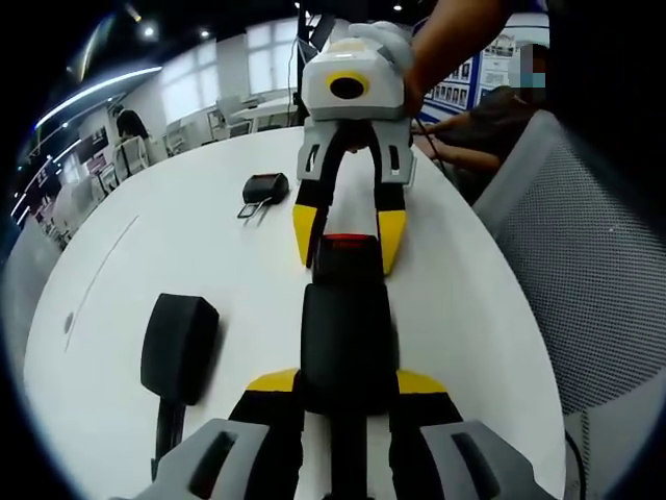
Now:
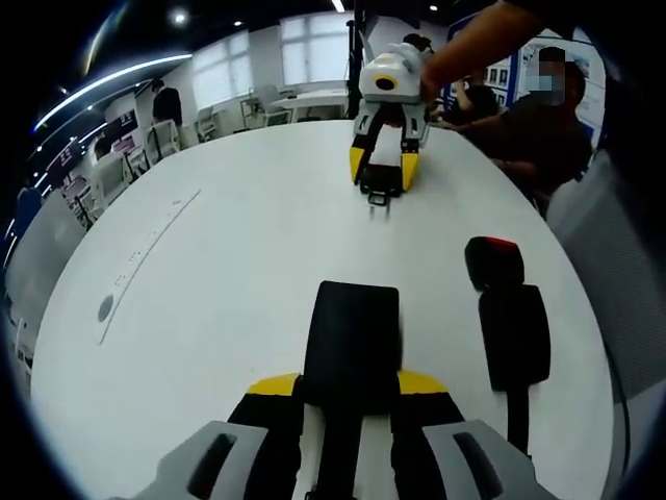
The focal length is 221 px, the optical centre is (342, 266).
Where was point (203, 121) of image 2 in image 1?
[171, 135]
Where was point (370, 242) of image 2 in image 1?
[232, 248]
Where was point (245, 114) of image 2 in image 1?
[212, 125]
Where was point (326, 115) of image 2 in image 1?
[286, 122]
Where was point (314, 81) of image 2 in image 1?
[279, 89]
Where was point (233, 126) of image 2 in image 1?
[201, 138]
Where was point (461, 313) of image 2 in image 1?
[292, 314]
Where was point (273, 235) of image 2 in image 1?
[168, 250]
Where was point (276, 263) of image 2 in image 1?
[163, 272]
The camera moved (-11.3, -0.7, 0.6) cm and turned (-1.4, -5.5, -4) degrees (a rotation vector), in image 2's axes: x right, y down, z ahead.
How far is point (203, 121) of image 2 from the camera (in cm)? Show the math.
Match in image 1: (171, 135)
Lens distortion: too large to triangulate
Estimated depth ~ 245.2 cm
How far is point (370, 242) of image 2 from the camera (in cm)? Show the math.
Match in image 1: (232, 248)
Lens distortion: too large to triangulate
Estimated depth ~ 20.1 cm
